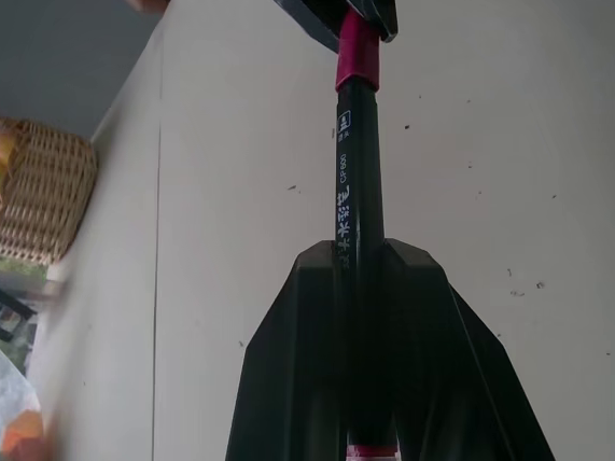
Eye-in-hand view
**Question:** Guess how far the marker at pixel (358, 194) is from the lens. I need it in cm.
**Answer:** Around 9.3 centimetres

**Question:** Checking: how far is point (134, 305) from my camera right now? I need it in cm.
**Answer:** Around 31.7 centimetres

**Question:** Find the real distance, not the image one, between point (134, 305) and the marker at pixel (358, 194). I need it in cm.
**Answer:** Around 27.1 centimetres

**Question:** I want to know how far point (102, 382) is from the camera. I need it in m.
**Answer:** Around 0.320 metres

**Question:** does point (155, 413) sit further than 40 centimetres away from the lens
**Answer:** Nope

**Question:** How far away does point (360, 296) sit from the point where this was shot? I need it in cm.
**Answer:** Around 8.2 centimetres

